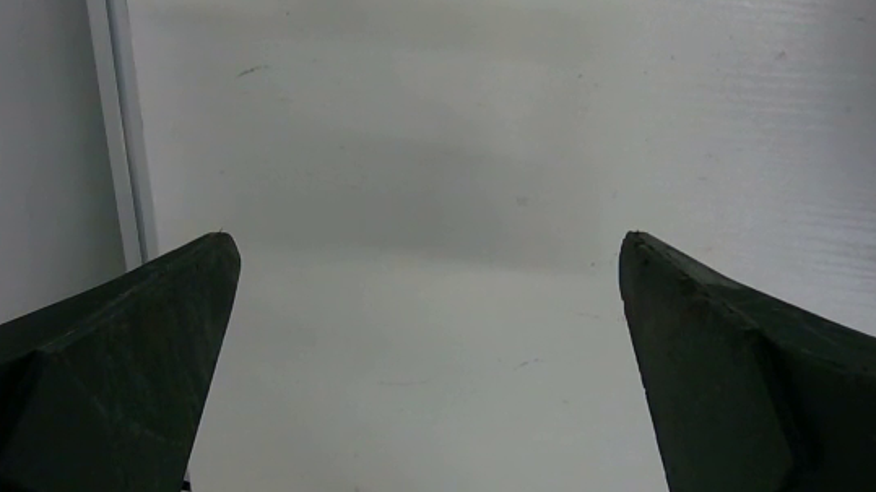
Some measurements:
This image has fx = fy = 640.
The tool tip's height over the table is 9.0 centimeters.
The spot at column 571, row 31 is 0.0 centimeters above the table.
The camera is 21.8 centimeters above the table.
